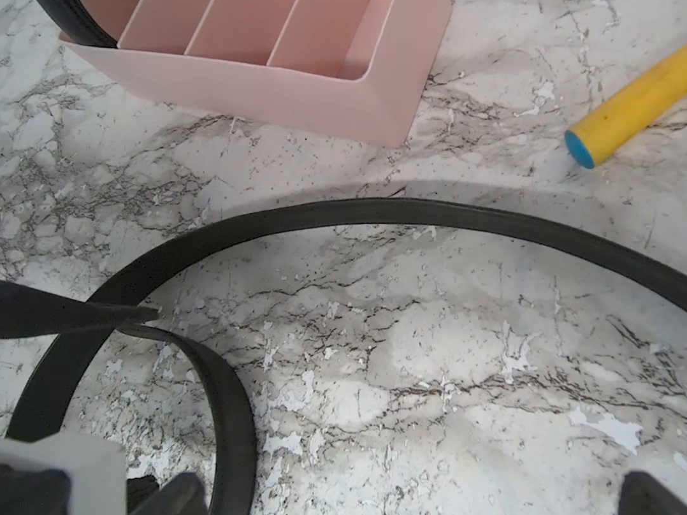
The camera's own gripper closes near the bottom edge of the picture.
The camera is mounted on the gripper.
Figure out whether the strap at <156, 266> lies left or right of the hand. left
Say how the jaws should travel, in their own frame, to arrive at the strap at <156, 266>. 18.5 cm left / 6.3 cm down / 21.9 cm forward
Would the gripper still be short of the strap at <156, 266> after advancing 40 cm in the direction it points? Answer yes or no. no
